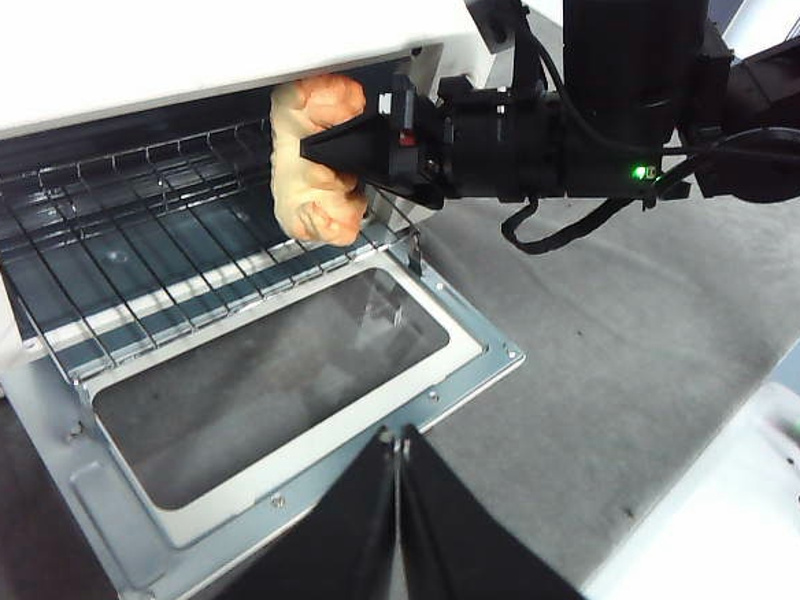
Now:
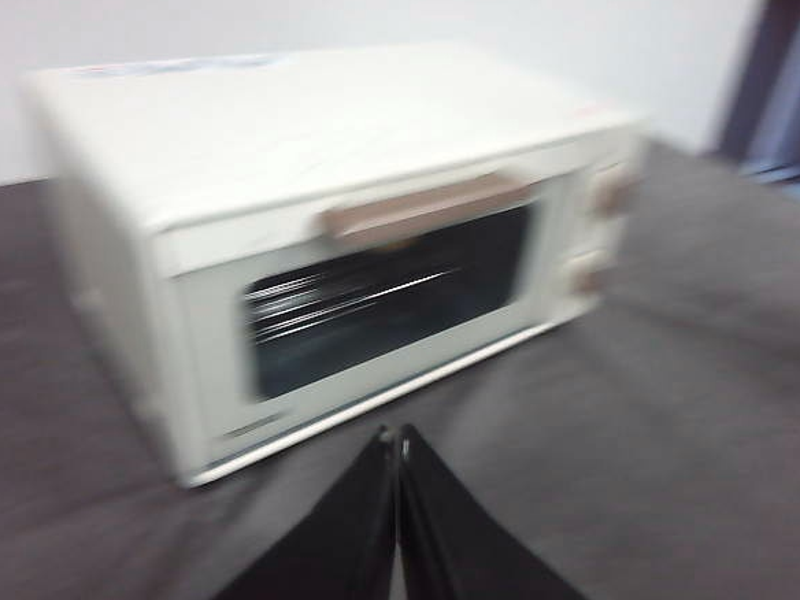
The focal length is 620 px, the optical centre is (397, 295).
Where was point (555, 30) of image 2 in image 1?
out of view
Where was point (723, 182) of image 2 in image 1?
hidden
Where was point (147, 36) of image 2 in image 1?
out of view
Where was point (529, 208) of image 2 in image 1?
hidden
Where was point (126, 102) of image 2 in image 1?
out of view
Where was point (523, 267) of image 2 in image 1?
hidden
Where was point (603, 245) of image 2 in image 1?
hidden
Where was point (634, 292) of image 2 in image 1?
hidden
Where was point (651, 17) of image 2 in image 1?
out of view
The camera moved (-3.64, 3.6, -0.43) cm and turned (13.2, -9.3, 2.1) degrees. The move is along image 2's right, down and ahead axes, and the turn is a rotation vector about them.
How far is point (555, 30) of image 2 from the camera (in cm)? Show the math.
In image 1: out of view, so can't triangulate
Depth by eye ≈ 103.4 cm
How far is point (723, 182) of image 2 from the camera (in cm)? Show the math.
In image 1: hidden, so can't triangulate
Depth by eye ≈ 90.1 cm
